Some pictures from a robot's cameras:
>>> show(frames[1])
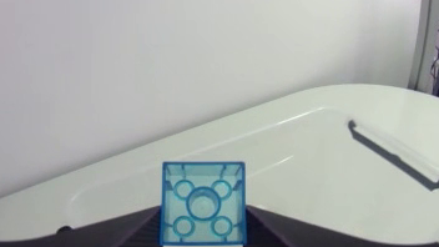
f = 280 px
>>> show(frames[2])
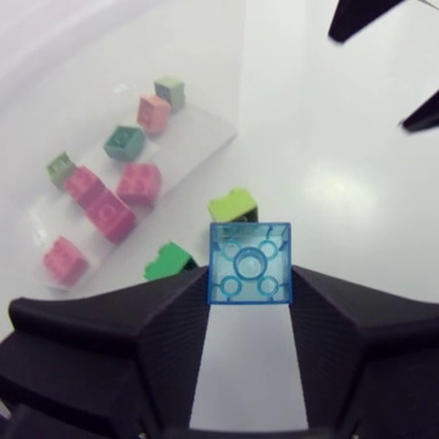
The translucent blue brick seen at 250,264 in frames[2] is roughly 32 millimeters across.
